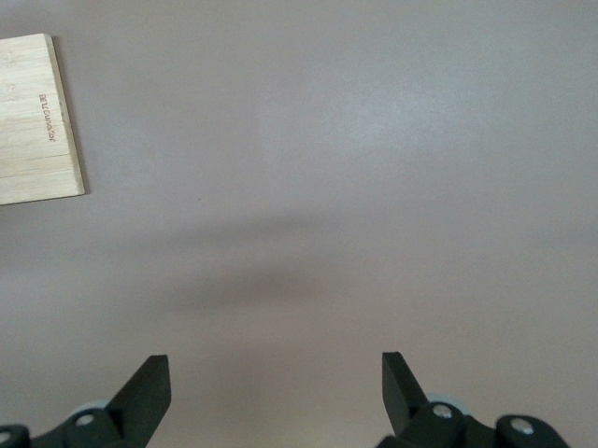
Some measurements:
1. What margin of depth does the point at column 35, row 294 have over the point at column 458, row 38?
Roughly 120 millimeters.
